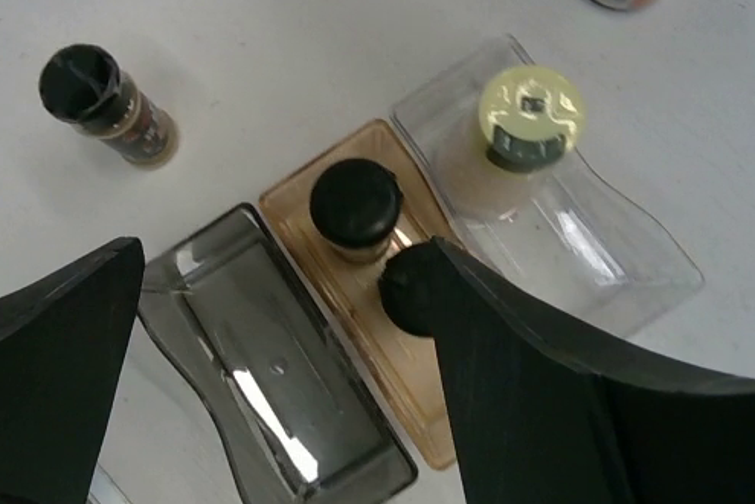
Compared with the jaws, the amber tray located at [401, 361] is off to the right.
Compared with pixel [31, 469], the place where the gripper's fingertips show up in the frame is higher.
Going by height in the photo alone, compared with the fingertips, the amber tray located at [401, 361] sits lower.
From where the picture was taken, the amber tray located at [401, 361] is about 352 mm away.
